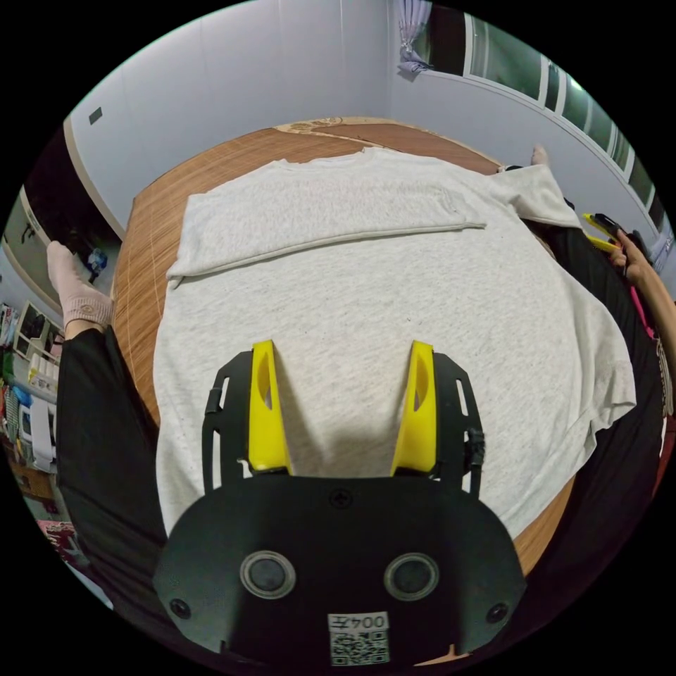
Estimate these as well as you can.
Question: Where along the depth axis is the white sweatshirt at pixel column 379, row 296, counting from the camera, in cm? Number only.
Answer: 22.9

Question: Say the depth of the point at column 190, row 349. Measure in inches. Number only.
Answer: 7.8

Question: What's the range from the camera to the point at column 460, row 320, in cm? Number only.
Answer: 21.5

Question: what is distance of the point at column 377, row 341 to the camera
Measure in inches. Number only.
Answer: 8.1

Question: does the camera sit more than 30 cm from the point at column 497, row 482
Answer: No.

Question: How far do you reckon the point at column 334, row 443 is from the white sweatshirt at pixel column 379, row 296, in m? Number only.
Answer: 0.168

